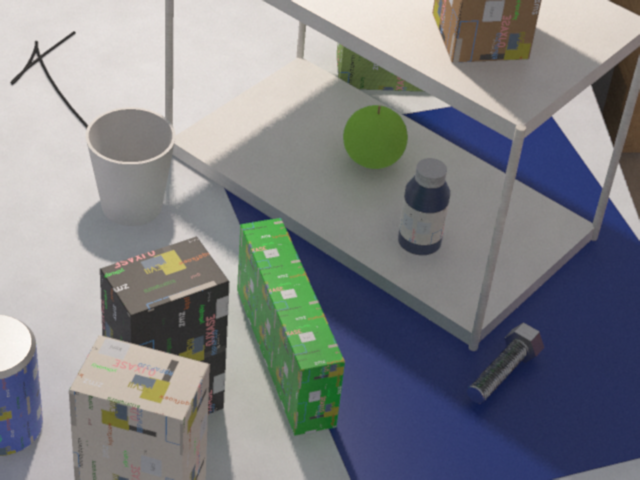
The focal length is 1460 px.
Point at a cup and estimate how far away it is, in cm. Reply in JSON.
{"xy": [131, 182], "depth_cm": 144.9}
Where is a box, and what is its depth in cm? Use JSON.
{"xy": [289, 327], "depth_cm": 129.0}
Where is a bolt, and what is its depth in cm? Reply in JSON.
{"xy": [506, 361], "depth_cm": 137.1}
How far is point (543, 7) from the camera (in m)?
1.356
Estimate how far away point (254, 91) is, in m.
1.650
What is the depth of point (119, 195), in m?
1.466
